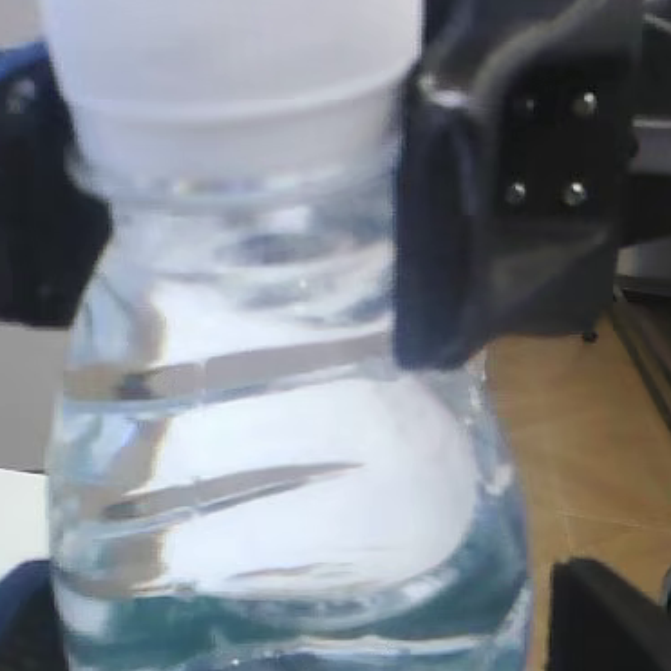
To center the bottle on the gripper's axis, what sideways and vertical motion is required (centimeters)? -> 0.3 to the left, then 1.8 up
